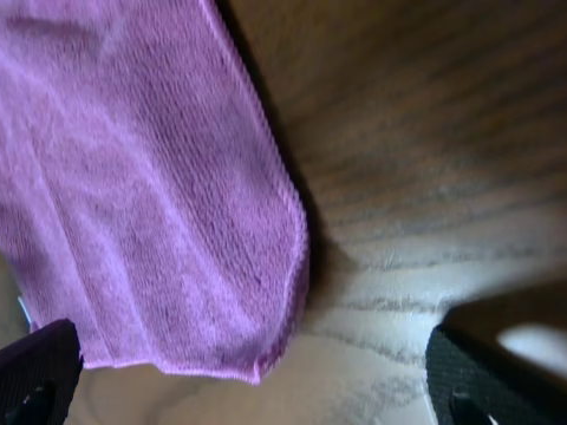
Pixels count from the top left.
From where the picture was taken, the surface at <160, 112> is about 5 in away.
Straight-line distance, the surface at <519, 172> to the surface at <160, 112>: 4 in.
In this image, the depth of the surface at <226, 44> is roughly 4 in.
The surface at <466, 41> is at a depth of 3 in.
